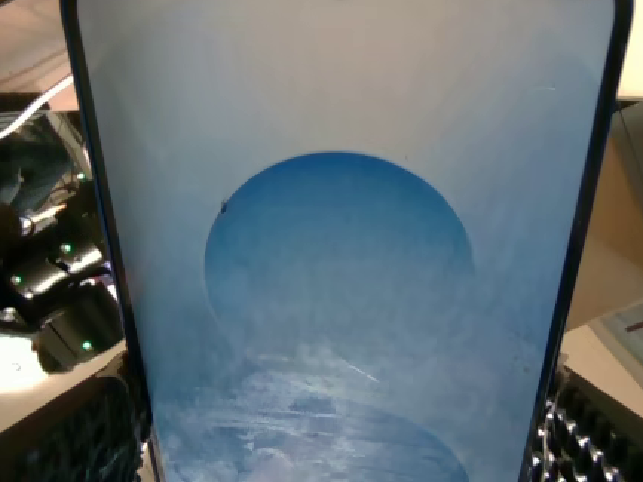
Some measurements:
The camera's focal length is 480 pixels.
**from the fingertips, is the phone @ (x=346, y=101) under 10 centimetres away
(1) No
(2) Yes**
2

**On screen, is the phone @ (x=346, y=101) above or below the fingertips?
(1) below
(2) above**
2

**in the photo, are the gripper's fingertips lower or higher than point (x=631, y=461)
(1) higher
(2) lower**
1

